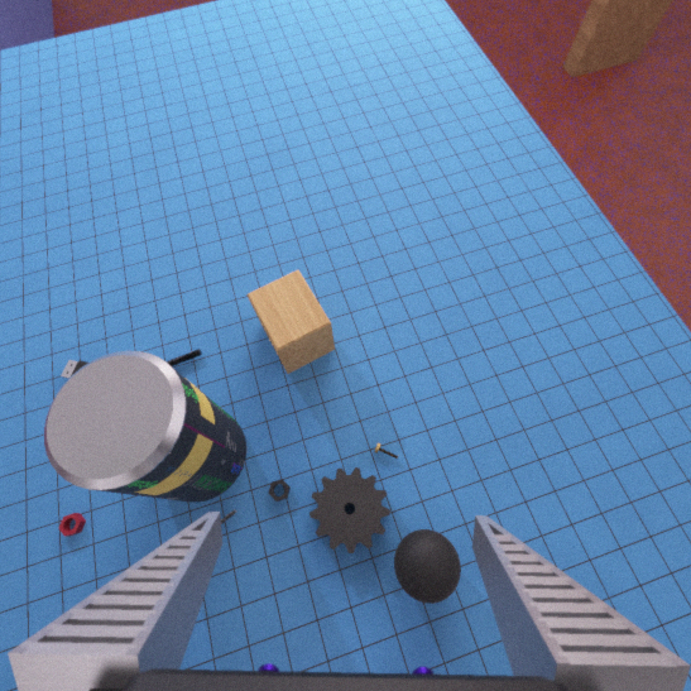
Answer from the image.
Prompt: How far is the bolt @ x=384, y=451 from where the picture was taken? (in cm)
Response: 29.3 cm.

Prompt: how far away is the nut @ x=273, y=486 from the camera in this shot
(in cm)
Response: 28.5 cm.

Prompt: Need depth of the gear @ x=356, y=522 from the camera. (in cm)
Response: 26.4 cm.

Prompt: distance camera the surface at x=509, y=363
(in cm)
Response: 32.1 cm.

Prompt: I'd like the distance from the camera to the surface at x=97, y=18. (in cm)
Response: 171.7 cm.

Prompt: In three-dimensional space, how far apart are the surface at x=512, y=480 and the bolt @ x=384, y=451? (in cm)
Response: 9.0 cm.

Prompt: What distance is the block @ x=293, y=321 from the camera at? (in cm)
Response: 28.7 cm.

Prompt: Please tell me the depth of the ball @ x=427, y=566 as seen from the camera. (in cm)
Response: 23.2 cm.

